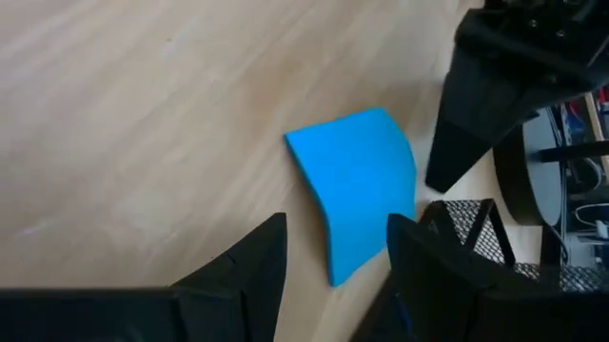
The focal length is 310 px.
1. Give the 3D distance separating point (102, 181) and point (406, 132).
That's roughly 17.3 cm.
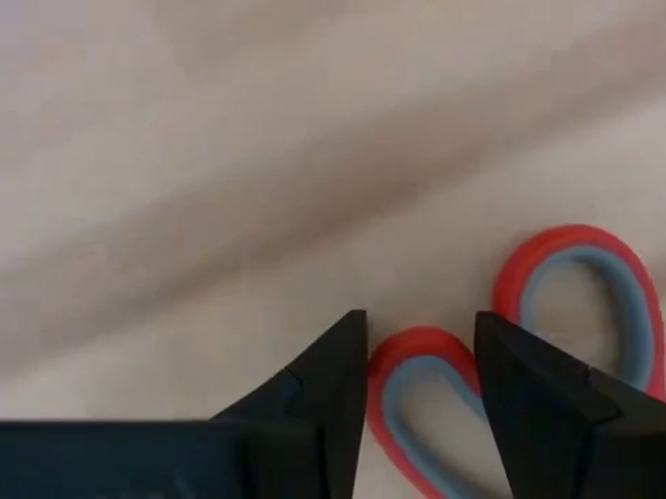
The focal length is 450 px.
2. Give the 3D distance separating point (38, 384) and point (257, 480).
That's roughly 10.9 cm.
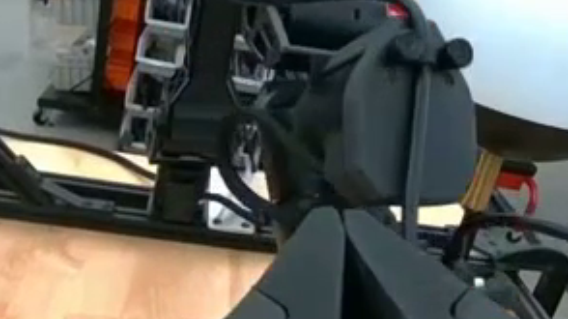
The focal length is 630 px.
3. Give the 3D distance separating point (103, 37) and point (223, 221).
That's roughly 208.5 cm.
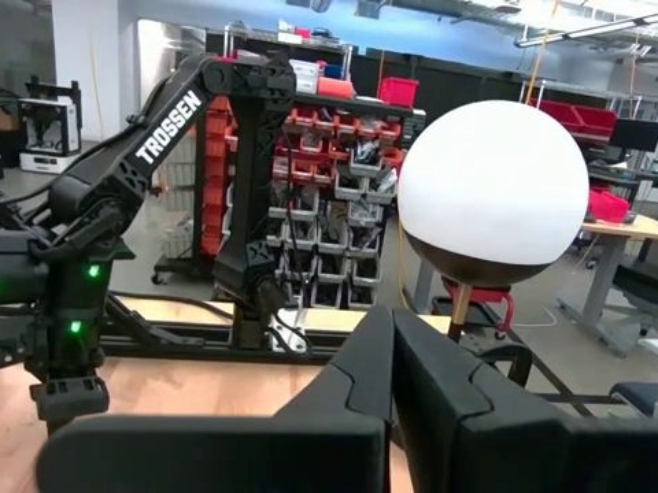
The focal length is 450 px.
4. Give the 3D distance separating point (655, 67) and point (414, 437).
That's roughly 605.4 cm.
